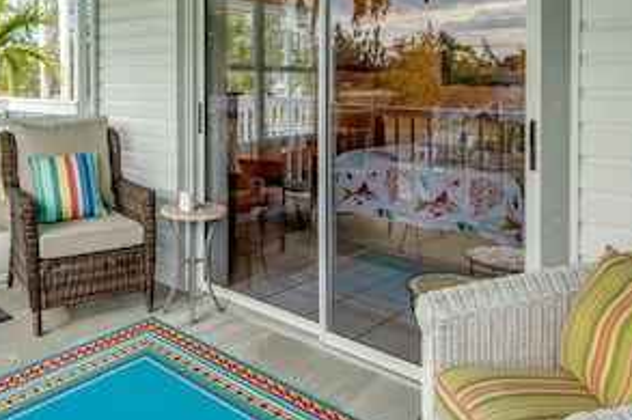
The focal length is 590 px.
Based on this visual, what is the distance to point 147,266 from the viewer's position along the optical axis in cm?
352

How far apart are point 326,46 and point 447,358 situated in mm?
1778

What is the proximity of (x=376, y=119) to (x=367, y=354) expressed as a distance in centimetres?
119

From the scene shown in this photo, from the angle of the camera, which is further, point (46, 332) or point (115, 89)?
point (115, 89)

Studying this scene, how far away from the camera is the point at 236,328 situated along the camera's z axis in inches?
138

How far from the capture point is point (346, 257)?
3.46 metres

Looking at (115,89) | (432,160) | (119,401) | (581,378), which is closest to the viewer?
(581,378)

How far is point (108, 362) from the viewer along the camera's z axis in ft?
9.49

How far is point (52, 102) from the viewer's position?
4.96 m

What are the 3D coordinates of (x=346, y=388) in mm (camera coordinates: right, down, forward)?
(98, 800, 2954)

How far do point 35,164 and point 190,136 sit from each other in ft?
3.32

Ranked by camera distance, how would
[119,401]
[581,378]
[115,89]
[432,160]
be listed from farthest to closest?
[115,89] > [432,160] > [119,401] > [581,378]

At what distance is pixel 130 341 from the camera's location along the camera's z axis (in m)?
3.15

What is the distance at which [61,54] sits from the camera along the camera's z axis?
17.4ft

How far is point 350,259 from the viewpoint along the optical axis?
3.47 metres

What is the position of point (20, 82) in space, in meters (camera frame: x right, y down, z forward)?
(-3.14, -1.33, 5.71)

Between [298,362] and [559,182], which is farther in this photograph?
[298,362]

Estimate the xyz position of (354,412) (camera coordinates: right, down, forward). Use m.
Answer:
(0.12, 0.84, 2.75)

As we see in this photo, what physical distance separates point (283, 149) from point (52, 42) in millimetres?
3614

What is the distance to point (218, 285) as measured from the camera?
154 inches

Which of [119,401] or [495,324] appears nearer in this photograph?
[495,324]

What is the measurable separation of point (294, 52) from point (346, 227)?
1020 mm

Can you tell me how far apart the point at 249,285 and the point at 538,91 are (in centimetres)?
203
